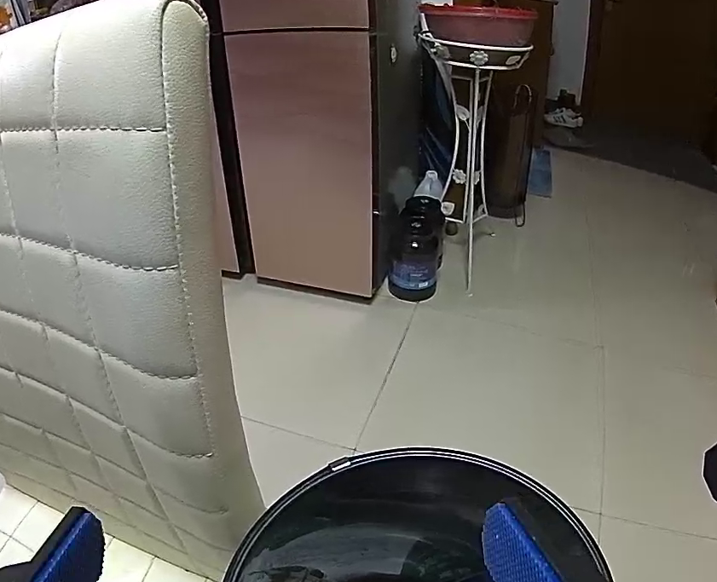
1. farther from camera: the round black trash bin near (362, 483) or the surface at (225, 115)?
surface at (225, 115)
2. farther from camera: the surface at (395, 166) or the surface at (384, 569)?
surface at (395, 166)
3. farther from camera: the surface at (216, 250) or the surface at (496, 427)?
surface at (496, 427)
